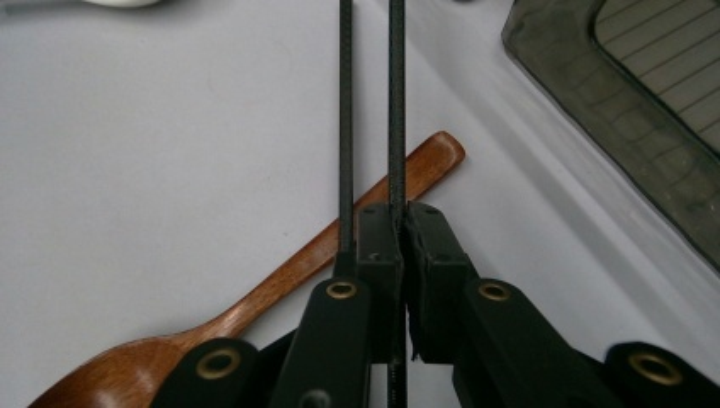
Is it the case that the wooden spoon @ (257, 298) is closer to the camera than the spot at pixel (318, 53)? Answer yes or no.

yes

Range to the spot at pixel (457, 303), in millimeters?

70 millimeters

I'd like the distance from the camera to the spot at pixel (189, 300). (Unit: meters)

0.131 meters

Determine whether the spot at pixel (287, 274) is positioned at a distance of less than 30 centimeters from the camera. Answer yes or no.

yes

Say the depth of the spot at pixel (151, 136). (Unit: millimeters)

159 millimeters

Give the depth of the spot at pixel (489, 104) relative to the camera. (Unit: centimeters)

15.3 centimeters

